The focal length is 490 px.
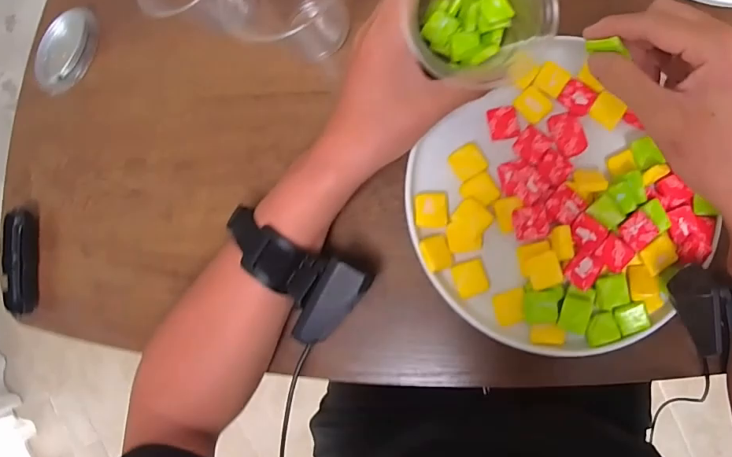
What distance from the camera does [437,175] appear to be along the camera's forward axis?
0.343 meters

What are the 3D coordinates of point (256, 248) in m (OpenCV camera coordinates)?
(-0.073, 0.013, 0.316)

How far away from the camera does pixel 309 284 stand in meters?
0.333

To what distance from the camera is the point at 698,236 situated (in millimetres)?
277

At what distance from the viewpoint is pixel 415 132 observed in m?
0.309

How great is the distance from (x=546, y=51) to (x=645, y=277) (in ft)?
0.592

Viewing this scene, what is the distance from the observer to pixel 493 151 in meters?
0.331

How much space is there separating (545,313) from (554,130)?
131mm

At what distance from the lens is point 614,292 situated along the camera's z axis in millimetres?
293

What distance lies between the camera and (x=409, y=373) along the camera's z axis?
0.559 meters

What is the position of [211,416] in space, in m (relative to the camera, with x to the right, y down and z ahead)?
(-0.124, 0.138, 0.336)

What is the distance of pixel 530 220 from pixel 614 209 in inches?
2.28

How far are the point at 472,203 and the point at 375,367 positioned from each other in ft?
1.041

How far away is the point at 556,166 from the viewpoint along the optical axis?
0.316m

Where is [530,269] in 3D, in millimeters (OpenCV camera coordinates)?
(110, 28, 312)

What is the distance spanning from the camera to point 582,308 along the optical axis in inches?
11.89

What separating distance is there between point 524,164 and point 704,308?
0.513ft

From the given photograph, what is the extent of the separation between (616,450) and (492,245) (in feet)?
1.055
